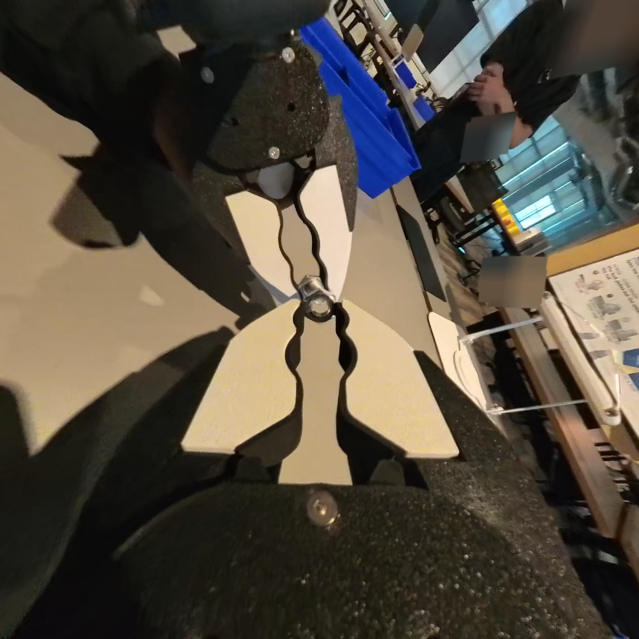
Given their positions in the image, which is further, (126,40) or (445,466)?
(126,40)

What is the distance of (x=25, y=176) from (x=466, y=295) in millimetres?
4402

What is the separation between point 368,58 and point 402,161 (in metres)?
4.968

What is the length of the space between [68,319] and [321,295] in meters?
0.142

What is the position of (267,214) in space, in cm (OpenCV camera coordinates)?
(-3.1, -6.3, 16.0)

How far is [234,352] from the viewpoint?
9.0cm

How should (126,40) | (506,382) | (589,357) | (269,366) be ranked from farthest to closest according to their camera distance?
(506,382) > (589,357) > (126,40) > (269,366)

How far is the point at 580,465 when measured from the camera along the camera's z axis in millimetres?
1189

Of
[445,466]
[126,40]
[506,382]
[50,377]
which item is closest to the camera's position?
[445,466]

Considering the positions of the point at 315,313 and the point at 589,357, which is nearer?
the point at 315,313

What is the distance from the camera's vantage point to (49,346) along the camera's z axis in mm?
140

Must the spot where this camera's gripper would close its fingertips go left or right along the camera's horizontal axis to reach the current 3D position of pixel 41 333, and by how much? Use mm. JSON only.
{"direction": "left", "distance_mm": 144}

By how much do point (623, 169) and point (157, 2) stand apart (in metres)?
7.979

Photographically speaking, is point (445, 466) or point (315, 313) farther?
point (315, 313)

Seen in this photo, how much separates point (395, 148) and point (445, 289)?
1.090 feet

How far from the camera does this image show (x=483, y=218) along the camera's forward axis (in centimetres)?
441.2

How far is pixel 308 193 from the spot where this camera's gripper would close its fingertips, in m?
0.067

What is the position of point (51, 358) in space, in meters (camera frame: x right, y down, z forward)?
(-0.138, 0.020, 0.138)

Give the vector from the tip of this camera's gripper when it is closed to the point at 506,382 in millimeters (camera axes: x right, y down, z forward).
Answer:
(1305, 449, 1732)

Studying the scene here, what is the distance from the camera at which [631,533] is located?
111.8 cm

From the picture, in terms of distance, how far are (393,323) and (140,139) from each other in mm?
346

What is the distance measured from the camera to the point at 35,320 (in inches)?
5.51

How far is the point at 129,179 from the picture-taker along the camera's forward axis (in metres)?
0.208

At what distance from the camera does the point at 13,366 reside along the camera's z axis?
0.128 m

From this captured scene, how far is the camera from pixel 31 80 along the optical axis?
7.13 inches

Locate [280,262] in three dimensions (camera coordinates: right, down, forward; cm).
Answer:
(-2.5, -3.7, 17.3)

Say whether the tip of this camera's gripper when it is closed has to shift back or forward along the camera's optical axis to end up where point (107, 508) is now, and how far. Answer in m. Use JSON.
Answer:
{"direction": "back", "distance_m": 0.092}
